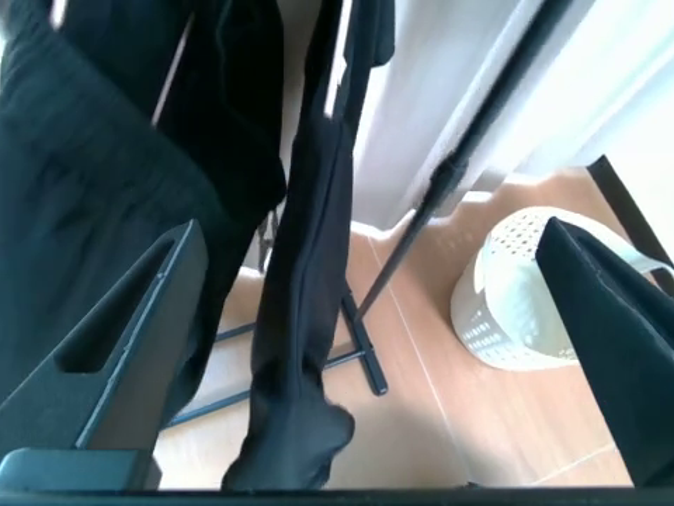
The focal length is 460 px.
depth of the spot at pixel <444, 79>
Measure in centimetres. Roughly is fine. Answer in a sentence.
From the lens, the spot at pixel <444, 79> is about 77 cm away.
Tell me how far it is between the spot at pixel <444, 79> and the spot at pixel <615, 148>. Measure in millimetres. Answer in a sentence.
Taking depth into account, the spot at pixel <444, 79> and the spot at pixel <615, 148> are 939 mm apart.
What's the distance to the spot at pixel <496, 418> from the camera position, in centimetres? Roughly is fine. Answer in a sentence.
The spot at pixel <496, 418> lies at roughly 120 cm from the camera.
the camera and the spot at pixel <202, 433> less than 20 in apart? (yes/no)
no
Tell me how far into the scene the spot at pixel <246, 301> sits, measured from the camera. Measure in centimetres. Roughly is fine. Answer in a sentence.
The spot at pixel <246, 301> sits 127 cm from the camera.
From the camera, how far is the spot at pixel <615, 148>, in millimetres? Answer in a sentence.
From the lens, the spot at pixel <615, 148> is about 1401 mm away.
